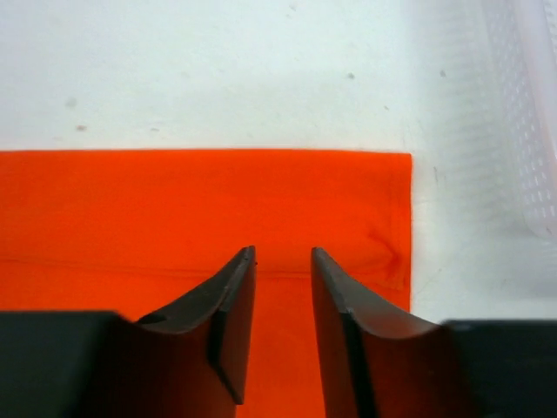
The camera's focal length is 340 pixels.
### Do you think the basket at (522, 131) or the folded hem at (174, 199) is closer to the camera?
basket

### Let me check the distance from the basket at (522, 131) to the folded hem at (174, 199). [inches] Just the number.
10.7

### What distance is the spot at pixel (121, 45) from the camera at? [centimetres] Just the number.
31.7

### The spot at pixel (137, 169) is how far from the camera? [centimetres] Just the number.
29.8

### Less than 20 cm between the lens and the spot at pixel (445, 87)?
no

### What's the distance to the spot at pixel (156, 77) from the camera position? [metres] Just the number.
0.310

